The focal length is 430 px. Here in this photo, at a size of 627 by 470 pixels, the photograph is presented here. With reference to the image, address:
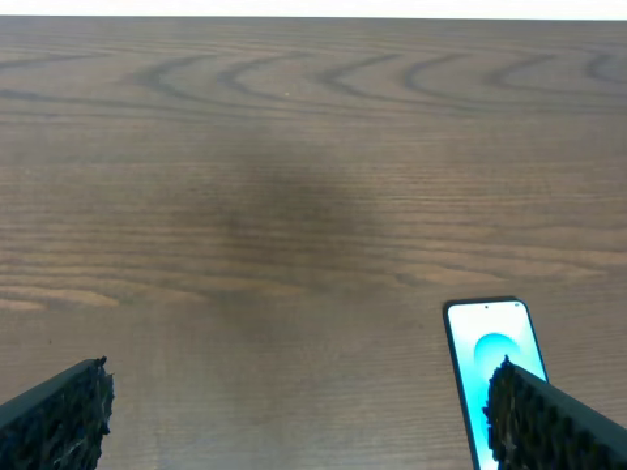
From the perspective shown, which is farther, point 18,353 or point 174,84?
point 174,84

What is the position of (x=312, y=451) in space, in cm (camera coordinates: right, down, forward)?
(-0.1, 16.4, 32.0)

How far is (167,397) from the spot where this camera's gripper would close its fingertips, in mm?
271

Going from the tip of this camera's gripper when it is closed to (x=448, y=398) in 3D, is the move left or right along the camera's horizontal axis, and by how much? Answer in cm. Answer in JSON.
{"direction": "right", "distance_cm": 11.3}

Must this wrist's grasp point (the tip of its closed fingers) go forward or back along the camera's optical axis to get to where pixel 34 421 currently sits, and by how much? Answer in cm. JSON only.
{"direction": "back", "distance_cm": 2.7}

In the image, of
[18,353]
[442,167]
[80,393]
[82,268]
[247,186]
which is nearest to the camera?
[80,393]

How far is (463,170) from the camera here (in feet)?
1.462

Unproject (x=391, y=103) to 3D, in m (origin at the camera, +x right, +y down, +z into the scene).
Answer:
(0.086, -0.146, 0.475)

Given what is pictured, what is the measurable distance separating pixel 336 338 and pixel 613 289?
0.887ft

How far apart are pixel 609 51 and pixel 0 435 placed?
69.9cm

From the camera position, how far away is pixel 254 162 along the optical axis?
0.424 m

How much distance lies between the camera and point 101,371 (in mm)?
92

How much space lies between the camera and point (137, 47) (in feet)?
1.556

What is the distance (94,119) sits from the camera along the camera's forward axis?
1.404 feet

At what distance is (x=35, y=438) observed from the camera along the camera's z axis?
0.226 feet

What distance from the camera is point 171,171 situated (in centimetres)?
41.0

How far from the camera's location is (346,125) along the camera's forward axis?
1.493ft

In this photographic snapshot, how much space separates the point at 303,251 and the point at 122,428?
0.202 meters

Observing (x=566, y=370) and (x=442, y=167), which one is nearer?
(x=566, y=370)

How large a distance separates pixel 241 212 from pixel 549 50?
0.445m

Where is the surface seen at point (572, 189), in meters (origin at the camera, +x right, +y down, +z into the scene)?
(0.272, -0.047, 0.449)

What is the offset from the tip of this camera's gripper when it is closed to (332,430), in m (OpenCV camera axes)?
(0.018, 0.117, 0.233)

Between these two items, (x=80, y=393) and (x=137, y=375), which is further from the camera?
(x=137, y=375)

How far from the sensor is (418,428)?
13.16 inches

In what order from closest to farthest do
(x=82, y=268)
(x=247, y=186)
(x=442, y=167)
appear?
(x=82, y=268) → (x=247, y=186) → (x=442, y=167)

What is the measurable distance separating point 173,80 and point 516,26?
0.438 metres

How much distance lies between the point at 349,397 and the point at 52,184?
33.1 centimetres
